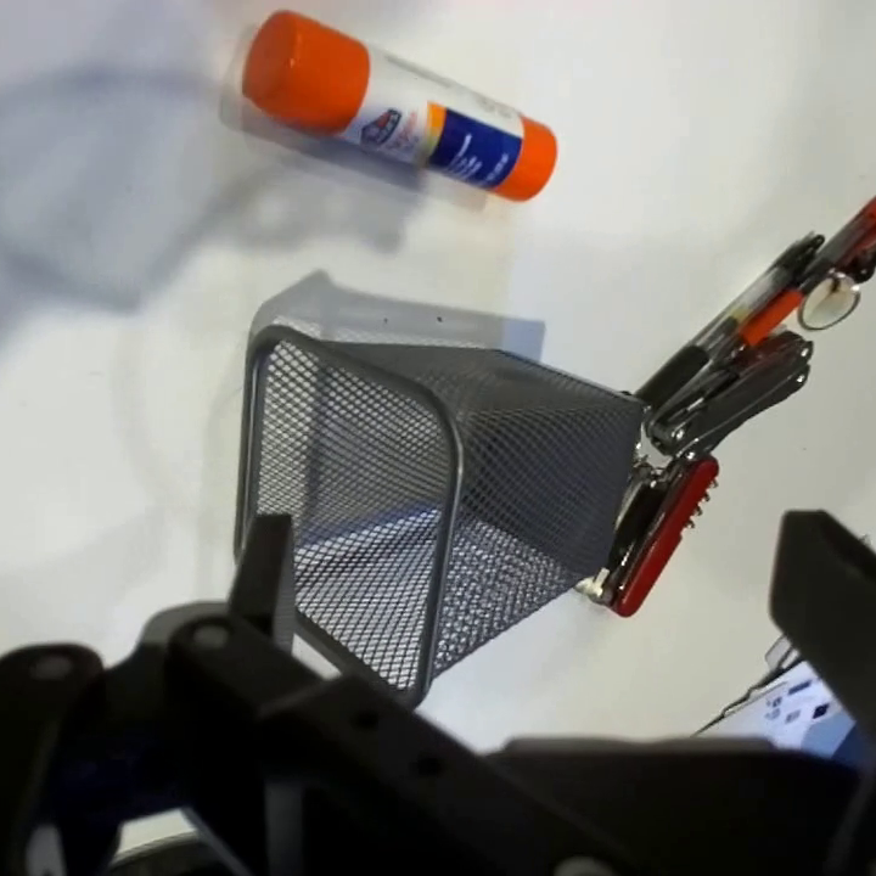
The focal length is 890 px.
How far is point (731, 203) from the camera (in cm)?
39.0
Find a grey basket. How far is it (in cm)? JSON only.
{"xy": [535, 467], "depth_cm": 26.7}
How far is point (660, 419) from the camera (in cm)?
40.5
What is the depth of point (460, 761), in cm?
8.5
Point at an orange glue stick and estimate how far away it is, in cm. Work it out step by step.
Location: (399, 108)
Edges: (381, 154), (419, 67)
Span in the image = sqrt((419 - 381)^2 + (154 - 67)^2) = 95 px
Physical span: about 2.7 cm
Distance from the camera = focal length * physical span / span in the image = 890 * 2.7 / 95 = 25.3 cm
